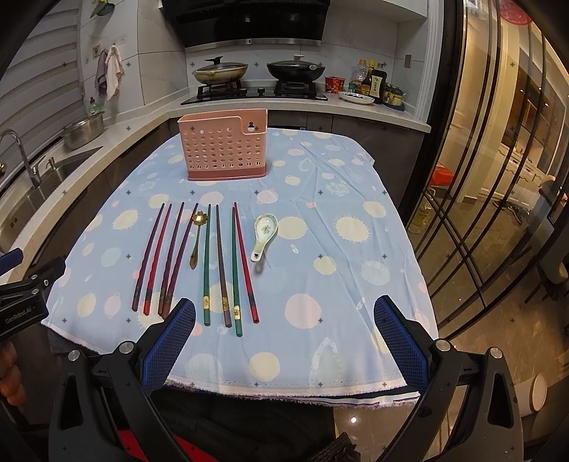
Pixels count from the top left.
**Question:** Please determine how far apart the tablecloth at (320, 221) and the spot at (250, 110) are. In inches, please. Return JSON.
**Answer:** {"value_in": 11.1}

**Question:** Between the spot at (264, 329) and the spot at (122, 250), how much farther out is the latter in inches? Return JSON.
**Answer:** {"value_in": 2.6}

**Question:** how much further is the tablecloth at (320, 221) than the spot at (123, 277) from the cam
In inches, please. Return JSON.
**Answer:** {"value_in": 4.2}

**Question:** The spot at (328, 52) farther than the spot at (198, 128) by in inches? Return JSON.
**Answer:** {"value_in": 26.0}

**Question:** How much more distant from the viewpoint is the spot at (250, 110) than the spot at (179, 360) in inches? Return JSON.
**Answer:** {"value_in": 8.2}

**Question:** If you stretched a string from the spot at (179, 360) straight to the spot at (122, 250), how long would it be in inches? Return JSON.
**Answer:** {"value_in": 9.1}

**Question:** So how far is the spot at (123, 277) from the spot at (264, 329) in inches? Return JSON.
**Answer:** {"value_in": 9.4}

